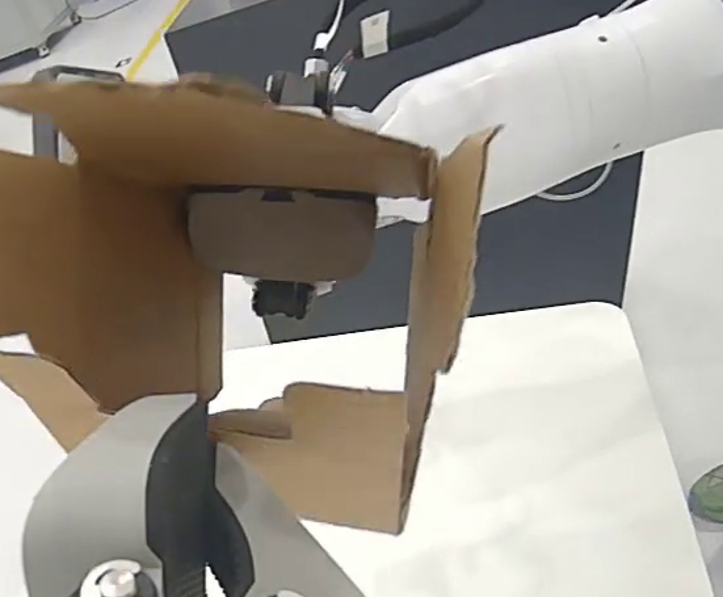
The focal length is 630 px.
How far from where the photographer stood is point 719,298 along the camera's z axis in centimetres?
171.9

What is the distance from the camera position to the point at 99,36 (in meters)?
5.317

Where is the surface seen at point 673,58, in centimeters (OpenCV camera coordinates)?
(16.2, -12.4, 41.0)

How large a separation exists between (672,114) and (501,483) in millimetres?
299

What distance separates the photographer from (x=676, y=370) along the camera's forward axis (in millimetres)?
1569

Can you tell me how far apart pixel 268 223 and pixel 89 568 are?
0.132 meters

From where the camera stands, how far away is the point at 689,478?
4.396 feet

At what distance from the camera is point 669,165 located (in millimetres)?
2201

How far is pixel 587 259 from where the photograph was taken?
4.692ft

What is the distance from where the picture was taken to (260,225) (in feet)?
0.656

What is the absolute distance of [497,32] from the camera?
113.5cm

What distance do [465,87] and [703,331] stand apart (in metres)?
1.460

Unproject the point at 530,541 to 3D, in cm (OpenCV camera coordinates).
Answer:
(13.9, 19.3, 52.0)

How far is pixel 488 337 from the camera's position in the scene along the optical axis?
0.714 m

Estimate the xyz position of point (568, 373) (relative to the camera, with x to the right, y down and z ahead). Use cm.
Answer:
(19.5, 7.3, 65.8)
